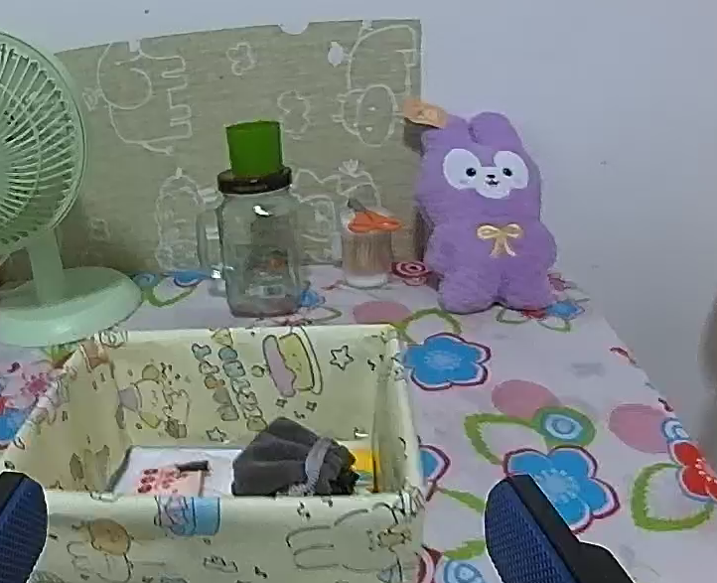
(1) Is it more than 0.3m from the camera to pixel 575,480? Return a boolean.
Solution: true
(2) Find the depth of the yellow fabric storage box near 230,549. Use m.
Solution: 0.236m
(3) For this image, determine the depth of the grey rolled sock near 295,457. Use m.
Solution: 0.300m
(4) Please determine whether pixel 587,477 is closer to the camera than pixel 660,279. Return a boolean.
Solution: true
(5) What depth would a depth sensor at the camera report for the purple plush rabbit near 489,231 (m)?
Solution: 0.586m
(6) What depth would a depth sensor at the camera report for pixel 263,302 (m)?
Solution: 0.587m
(7) Estimate the distance between the camera and pixel 309,89. Use m.
Solution: 0.655m
